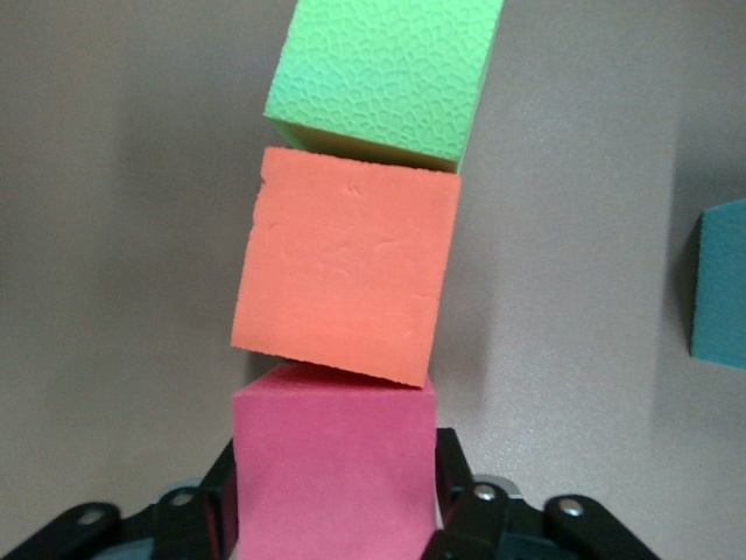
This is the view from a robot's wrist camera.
**The red block at (x=336, y=467) — depth? Use mm.**
Around 127mm.

